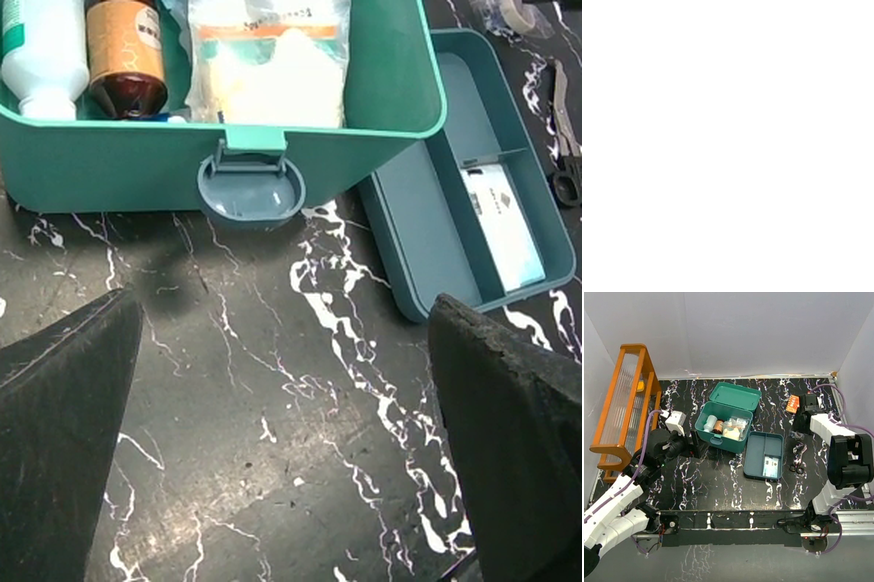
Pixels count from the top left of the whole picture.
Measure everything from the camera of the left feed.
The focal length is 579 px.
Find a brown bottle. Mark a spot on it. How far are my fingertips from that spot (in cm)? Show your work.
Where the fingertips would meet: pixel (280, 306), depth ≈ 14.9 cm
Brown bottle: pixel (125, 53), depth ≈ 32.2 cm
Ahead = object depth - fingertip depth = 32.2 - 14.9 = 17.3 cm
Right of the fingertips ≈ -8.9 cm
Down from the fingertips ≈ -12.0 cm
Total distance = √(ahead² + right² + down²) = √(17.3² + (-8.9)² + (-12.0)²) = 22.9 cm
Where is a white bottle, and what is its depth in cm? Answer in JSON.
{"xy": [36, 40], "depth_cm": 30.3}
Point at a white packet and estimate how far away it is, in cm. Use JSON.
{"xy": [503, 215], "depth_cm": 44.6}
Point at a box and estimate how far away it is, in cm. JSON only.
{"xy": [197, 158], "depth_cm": 26.7}
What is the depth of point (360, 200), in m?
0.408
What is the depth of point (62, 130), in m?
0.220
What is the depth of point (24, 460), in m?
0.086
